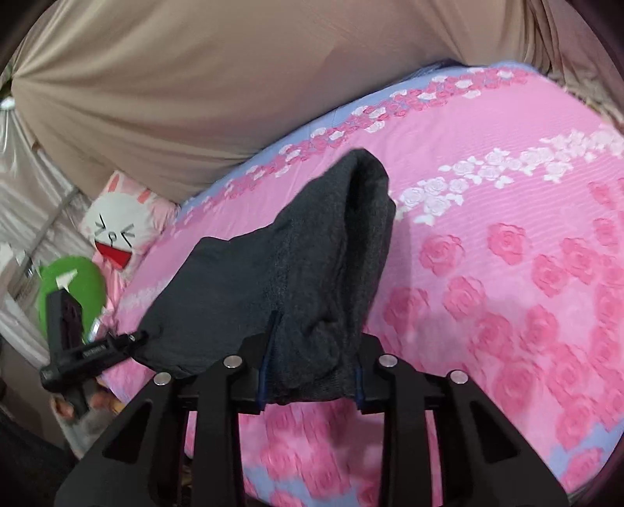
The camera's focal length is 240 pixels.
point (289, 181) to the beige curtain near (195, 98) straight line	32cm
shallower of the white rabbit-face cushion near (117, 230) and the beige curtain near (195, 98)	the beige curtain
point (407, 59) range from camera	36cm
